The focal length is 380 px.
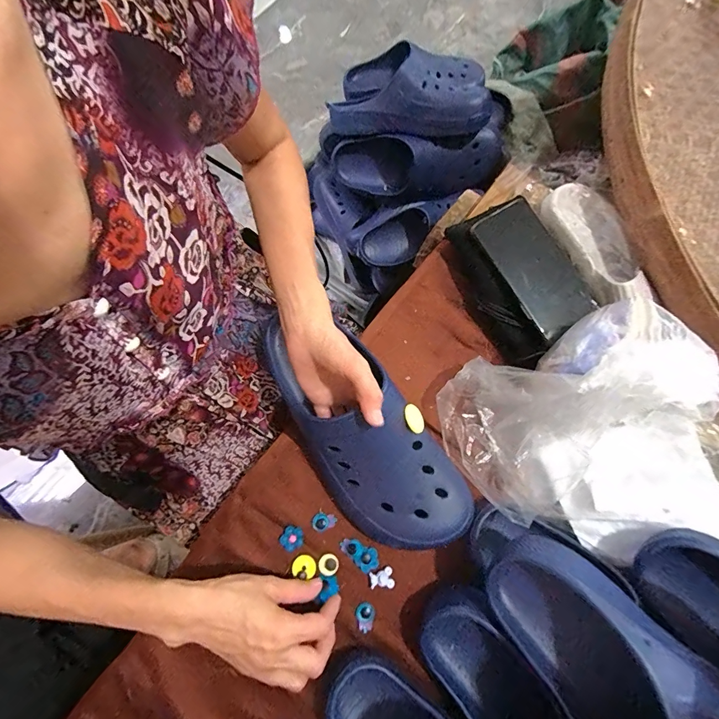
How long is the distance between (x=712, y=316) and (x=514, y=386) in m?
0.21

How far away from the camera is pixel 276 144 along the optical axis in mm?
382

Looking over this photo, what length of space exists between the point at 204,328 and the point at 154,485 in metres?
0.26

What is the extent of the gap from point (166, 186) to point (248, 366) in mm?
265

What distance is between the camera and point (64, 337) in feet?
0.78

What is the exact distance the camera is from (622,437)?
440 millimetres

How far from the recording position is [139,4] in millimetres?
191

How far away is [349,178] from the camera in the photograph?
29.93 inches

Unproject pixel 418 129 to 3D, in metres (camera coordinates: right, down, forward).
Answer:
(0.103, -0.398, 0.658)

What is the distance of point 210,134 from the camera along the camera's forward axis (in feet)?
0.99

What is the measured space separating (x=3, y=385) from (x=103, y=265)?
0.09 metres

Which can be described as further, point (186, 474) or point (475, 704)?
point (186, 474)

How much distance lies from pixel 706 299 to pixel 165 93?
49.2 centimetres

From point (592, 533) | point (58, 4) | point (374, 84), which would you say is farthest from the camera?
point (374, 84)

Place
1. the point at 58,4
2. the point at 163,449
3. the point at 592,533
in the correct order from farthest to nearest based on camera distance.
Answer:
the point at 163,449, the point at 592,533, the point at 58,4

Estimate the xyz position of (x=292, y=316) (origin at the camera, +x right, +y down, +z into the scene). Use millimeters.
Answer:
(-64, -41, 364)

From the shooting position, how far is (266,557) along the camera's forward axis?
1.336 feet

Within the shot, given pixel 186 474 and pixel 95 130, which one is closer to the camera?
pixel 95 130

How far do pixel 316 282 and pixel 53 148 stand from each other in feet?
0.73

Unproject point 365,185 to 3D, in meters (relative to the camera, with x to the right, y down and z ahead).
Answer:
(0.013, -0.351, 0.762)

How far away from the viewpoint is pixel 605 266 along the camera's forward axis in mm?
447

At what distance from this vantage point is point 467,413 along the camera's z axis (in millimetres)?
428
